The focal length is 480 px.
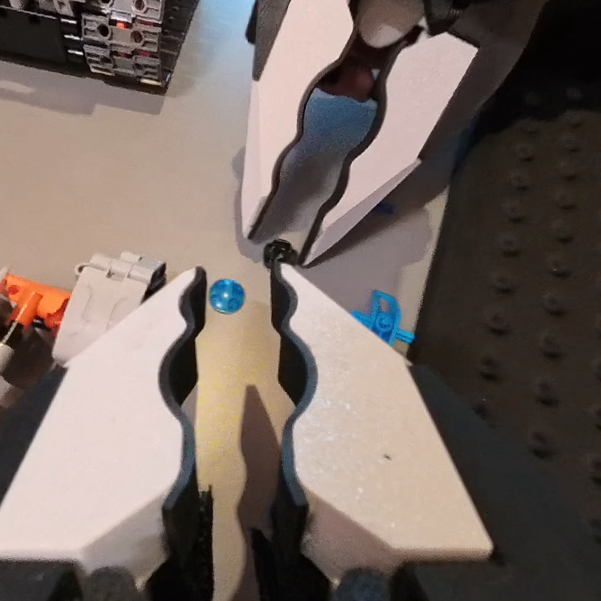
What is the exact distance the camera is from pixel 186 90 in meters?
0.270

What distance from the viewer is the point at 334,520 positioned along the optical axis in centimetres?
6.7

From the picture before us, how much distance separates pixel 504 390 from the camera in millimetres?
200

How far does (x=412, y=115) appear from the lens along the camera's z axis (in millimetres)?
192

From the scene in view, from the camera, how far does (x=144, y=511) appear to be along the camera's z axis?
0.064 meters

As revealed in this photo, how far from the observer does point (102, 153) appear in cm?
23.6

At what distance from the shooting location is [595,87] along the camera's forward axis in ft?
1.035

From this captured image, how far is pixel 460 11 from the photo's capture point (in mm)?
186
